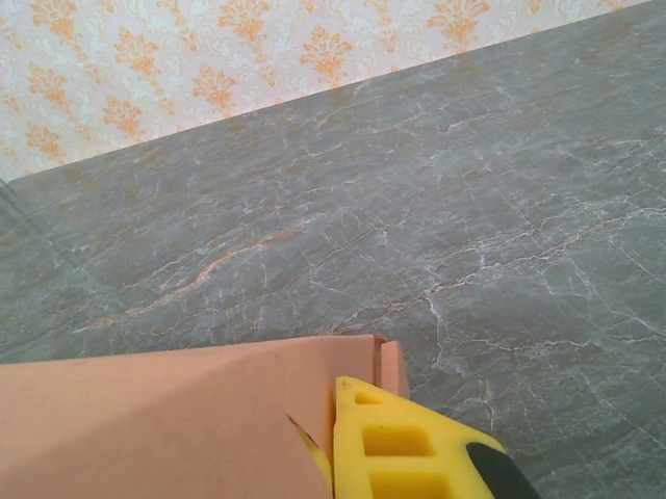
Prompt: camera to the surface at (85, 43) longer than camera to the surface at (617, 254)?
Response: Yes.

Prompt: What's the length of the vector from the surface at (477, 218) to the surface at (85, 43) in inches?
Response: 19.5 in.

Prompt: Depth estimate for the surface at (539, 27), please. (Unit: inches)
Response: 15.9 in.

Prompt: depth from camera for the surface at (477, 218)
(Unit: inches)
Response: 9.4 in.

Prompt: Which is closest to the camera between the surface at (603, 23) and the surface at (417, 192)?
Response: The surface at (417, 192).

